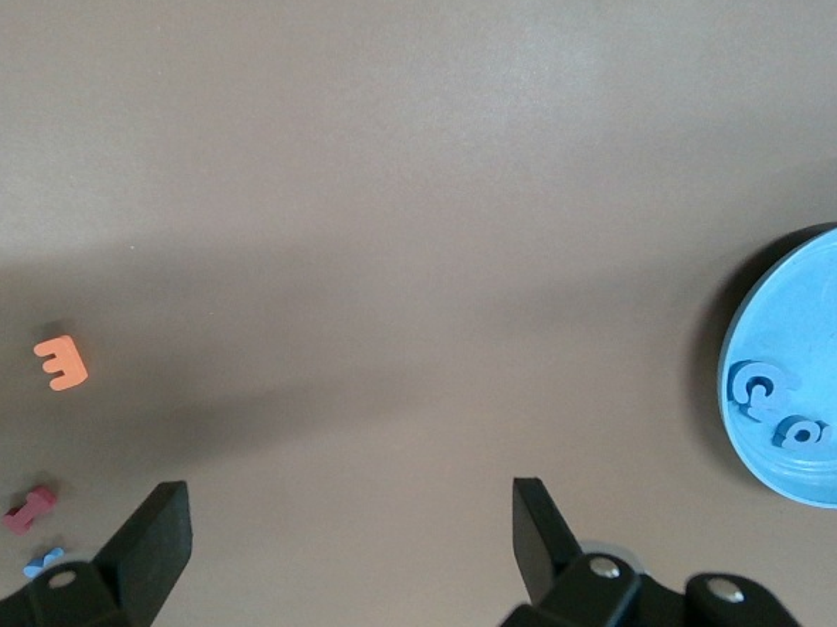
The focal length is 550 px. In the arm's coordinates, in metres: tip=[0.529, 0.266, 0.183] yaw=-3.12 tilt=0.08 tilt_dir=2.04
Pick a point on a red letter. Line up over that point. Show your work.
Red letter: pixel (31, 508)
Spot straight below the gripper: (356, 329)
Offset right in the picture ~ -0.210 m
Offset up in the picture ~ -0.111 m
Picture right, in the arm's axes = (cos(yaw), sin(yaw)) = (cos(-3.12), sin(-3.12)) = (-1.000, -0.022)
Picture up, in the arm's axes = (-sin(yaw), cos(yaw)) = (0.022, -1.000)
Move = offset right * picture right + offset up * picture up = -0.210 * (-1.000, -0.022) + (-0.111) * (0.022, -1.000) = (0.208, 0.116) m
Goal = tip + move = (0.529, 0.266) + (0.208, 0.116) = (0.737, 0.382) m
Distance to move = sqrt(0.208**2 + 0.116**2) = 0.238 m
Lined up before moving (within 0.02 m)? 0.238 >= 0.02, so no
